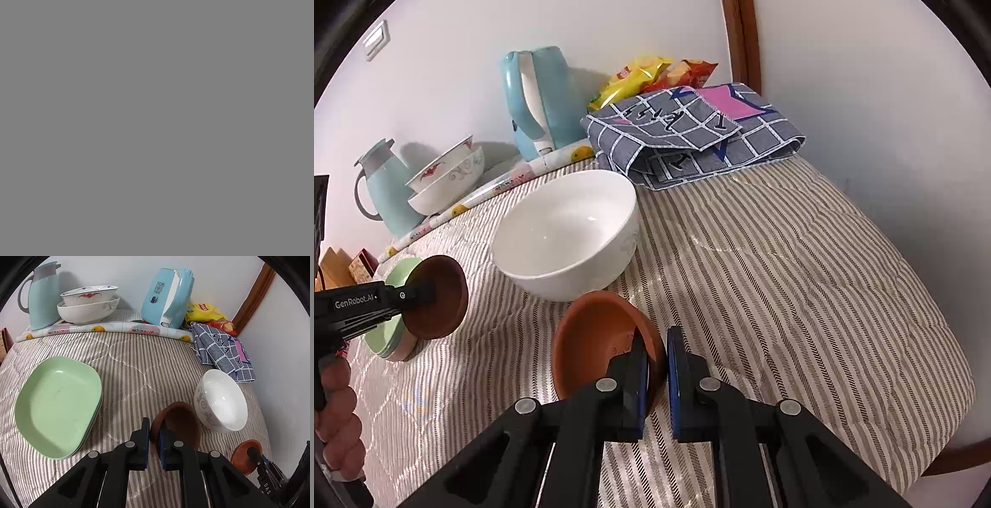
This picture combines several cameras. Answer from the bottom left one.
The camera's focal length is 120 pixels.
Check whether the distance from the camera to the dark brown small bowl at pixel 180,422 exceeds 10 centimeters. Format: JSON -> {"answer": true}
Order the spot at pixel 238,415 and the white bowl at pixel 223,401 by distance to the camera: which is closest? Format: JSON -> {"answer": "spot at pixel 238,415"}
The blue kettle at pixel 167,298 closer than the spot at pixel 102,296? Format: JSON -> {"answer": false}
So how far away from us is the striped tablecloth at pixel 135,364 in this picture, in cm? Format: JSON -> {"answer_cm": 23.8}
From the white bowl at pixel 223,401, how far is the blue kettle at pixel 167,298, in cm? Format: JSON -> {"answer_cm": 29.8}
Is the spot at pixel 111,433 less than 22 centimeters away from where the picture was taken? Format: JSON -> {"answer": true}
